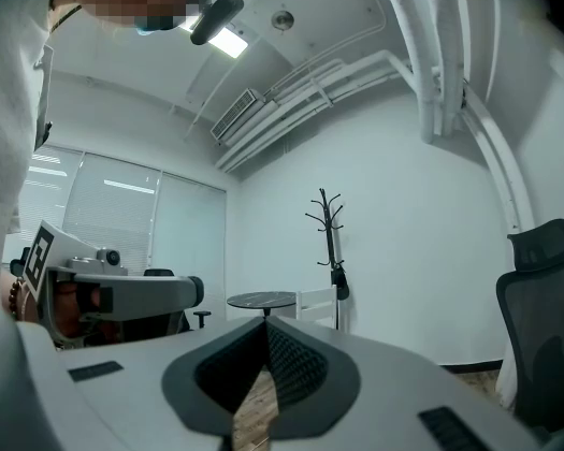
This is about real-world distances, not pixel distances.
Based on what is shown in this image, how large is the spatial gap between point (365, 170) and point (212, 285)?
2.35m

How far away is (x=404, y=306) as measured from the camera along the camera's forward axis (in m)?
1.08

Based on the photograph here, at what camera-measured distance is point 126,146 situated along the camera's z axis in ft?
4.64

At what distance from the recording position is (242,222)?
259.0cm

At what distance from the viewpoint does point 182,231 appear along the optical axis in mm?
1886

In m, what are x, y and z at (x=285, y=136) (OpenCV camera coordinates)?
(0.065, -1.359, 2.334)

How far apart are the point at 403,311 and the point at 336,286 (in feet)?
2.03

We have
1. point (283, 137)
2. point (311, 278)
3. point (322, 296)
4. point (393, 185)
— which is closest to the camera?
point (322, 296)

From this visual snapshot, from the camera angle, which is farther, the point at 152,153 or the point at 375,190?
the point at 152,153

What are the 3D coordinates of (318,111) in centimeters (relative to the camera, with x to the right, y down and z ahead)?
(44.1, -132.9, 167.5)

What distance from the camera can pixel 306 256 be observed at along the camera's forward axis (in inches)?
69.32

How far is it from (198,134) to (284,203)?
1862 mm

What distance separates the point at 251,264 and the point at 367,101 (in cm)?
257.5

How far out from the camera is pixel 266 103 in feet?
5.72

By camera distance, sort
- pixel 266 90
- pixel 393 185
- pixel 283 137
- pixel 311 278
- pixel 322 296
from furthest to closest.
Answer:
1. pixel 283 137
2. pixel 266 90
3. pixel 311 278
4. pixel 393 185
5. pixel 322 296

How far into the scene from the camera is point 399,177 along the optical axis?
128.5 cm

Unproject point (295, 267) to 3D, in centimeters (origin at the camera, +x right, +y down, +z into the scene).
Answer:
(16.4, 48.5, 181.5)

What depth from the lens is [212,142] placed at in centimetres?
249.3

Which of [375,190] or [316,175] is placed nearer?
[375,190]

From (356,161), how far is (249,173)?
1773mm

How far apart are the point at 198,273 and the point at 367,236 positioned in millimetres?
2056

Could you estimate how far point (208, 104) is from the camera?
6.255 ft

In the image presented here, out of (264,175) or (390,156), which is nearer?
(390,156)
